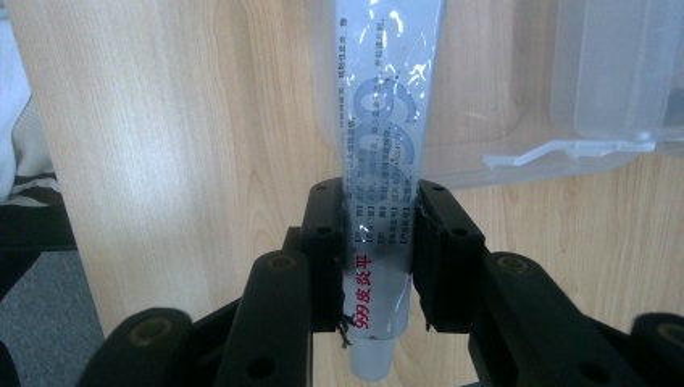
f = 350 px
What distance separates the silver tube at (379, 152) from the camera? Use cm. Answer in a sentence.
The depth is 8.4 centimetres.
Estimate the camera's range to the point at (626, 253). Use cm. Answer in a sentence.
It's roughly 36.3 centimetres from the lens.
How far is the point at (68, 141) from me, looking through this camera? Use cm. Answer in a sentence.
That's 22.6 centimetres.
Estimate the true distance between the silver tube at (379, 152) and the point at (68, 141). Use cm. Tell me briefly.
Estimated: 23.6 centimetres.
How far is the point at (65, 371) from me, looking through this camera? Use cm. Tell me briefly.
Roughly 87.0 centimetres from the viewpoint.
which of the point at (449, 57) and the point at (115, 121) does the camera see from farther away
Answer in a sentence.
The farther one is the point at (449, 57).
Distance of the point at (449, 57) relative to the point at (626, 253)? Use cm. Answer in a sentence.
The distance is about 28.9 centimetres.
